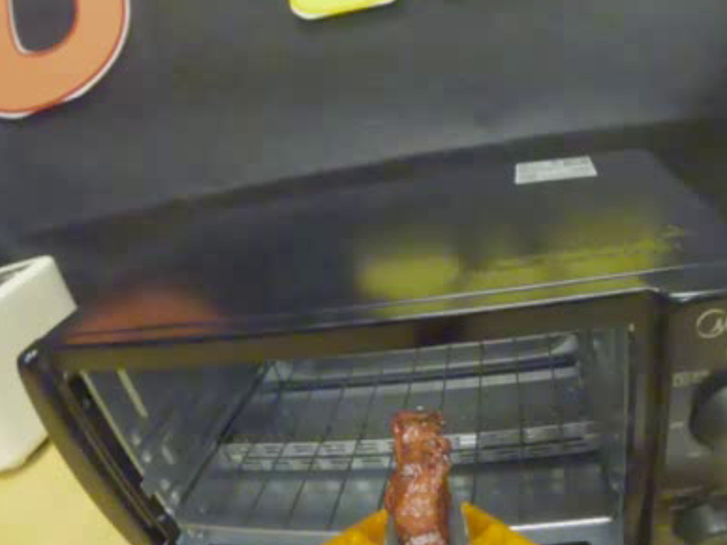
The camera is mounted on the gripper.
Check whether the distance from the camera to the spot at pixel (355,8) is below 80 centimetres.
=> yep
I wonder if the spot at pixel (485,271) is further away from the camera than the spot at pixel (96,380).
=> nope
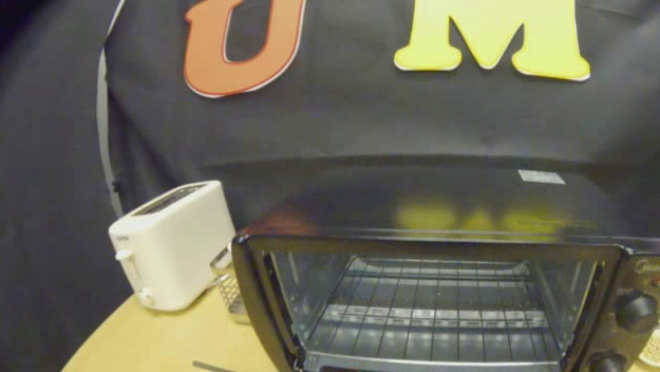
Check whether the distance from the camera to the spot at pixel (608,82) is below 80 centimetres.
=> yep
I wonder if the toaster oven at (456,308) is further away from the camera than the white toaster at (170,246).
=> nope
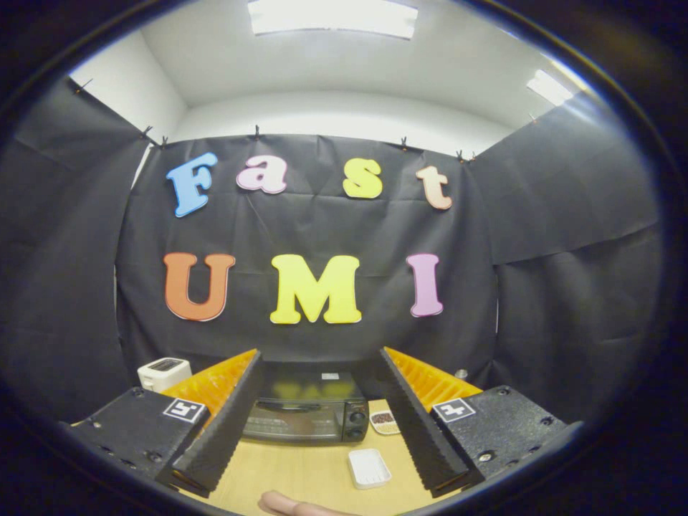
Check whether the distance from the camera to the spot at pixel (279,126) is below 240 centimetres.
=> yep
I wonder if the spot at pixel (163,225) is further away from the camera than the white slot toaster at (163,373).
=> yep
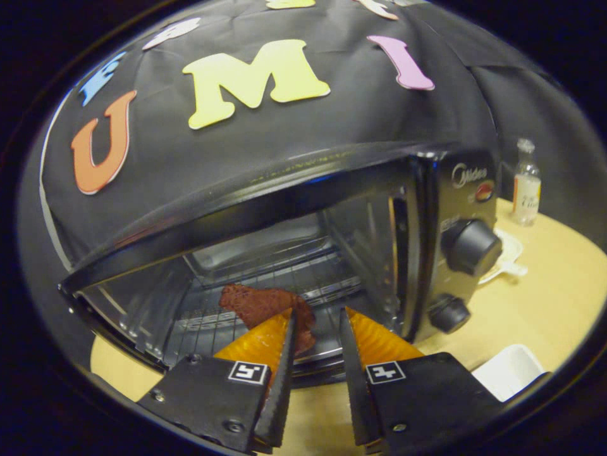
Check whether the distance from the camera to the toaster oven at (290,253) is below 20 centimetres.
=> nope
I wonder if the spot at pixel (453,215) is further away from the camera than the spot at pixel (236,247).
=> nope
